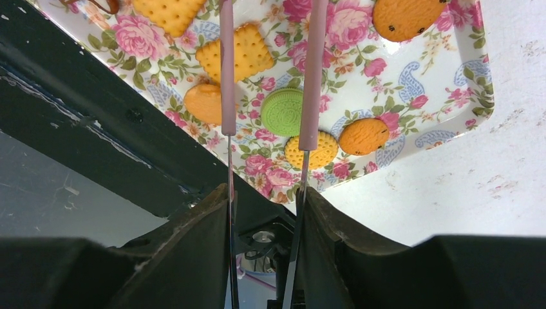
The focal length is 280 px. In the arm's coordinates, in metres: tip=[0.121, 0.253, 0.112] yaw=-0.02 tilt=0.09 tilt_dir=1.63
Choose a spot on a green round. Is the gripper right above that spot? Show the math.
Green round: at (283, 102)
Going straight down, the gripper lands at: (267, 92)
Error right in the picture ~ 0.012 m
Error up in the picture ~ -0.006 m
Picture right, in the arm's axes = (cos(yaw), sin(yaw)) = (cos(-0.02), sin(-0.02)) = (1.000, -0.020)
Picture up, in the arm's axes = (-sin(yaw), cos(yaw)) = (0.020, 1.000)
Move = error right * picture right + error up * picture up = 0.012 * (1.000, -0.020) + (-0.006) * (0.020, 1.000) = (0.012, -0.006) m
Target = tip + move = (0.121, 0.253) + (0.012, -0.006) = (0.133, 0.247) m
Distance to move = sqrt(0.012**2 + (-0.006)**2) = 0.013 m
Lined up (within 0.02 m)? 0.013 < 0.02, so yes
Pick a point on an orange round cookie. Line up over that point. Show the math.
Orange round cookie: at (364, 135)
Going straight down, the gripper lands at: (267, 92)
Error right in the picture ~ 0.084 m
Error up in the picture ~ -0.039 m
Picture right, in the arm's axes = (cos(yaw), sin(yaw)) = (cos(-0.02), sin(-0.02)) = (1.000, -0.020)
Picture up, in the arm's axes = (-sin(yaw), cos(yaw)) = (0.020, 1.000)
Move = error right * picture right + error up * picture up = 0.084 * (1.000, -0.020) + (-0.039) * (0.020, 1.000) = (0.083, -0.041) m
Target = tip + move = (0.121, 0.253) + (0.083, -0.041) = (0.204, 0.212) m
Distance to move = sqrt(0.083**2 + (-0.041)**2) = 0.093 m
Lined up before moving (within 0.02 m)? 0.093 >= 0.02, so no
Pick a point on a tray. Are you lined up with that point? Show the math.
Tray: at (414, 83)
Going straight down, the gripper lands at: (267, 92)
Error right in the picture ~ 0.113 m
Error up in the picture ~ 0.007 m
Picture right, in the arm's axes = (cos(yaw), sin(yaw)) = (cos(-0.02), sin(-0.02)) = (1.000, -0.020)
Picture up, in the arm's axes = (-sin(yaw), cos(yaw)) = (0.020, 1.000)
Move = error right * picture right + error up * picture up = 0.113 * (1.000, -0.020) + 0.007 * (0.020, 1.000) = (0.113, 0.005) m
Target = tip + move = (0.121, 0.253) + (0.113, 0.005) = (0.234, 0.258) m
Distance to move = sqrt(0.113**2 + 0.005**2) = 0.113 m
Lined up (within 0.02 m)? 0.113 >= 0.02, so no
